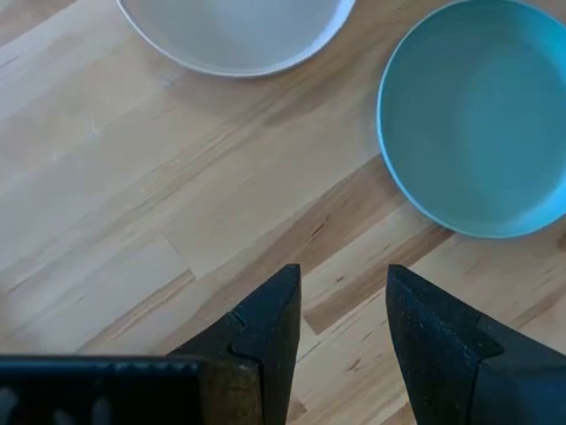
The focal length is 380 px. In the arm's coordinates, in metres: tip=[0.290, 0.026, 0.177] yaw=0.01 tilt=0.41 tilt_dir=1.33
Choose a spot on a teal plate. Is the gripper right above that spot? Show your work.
Teal plate: at (493, 106)
Going straight down, the gripper lands at: (301, 251)
Gap right in the picture ≈ 0.158 m
Gap up in the picture ≈ 0.118 m
Picture right, in the arm's axes = (cos(yaw), sin(yaw)) = (cos(0.01), sin(0.01)) = (1.000, 0.010)
Picture up, in the arm's axes = (-sin(yaw), cos(yaw)) = (-0.010, 1.000)
Move = gap right * picture right + gap up * picture up = 0.158 * (1.000, 0.010) + 0.118 * (-0.010, 1.000) = (0.157, 0.120) m
New position = tip + move = (0.290, 0.026) + (0.157, 0.120) = (0.447, 0.146) m
Length of the move = sqrt(0.157^2 + 0.120^2) = 0.198 m
Lined up (within 0.02 m)? 0.198 >= 0.02, so no
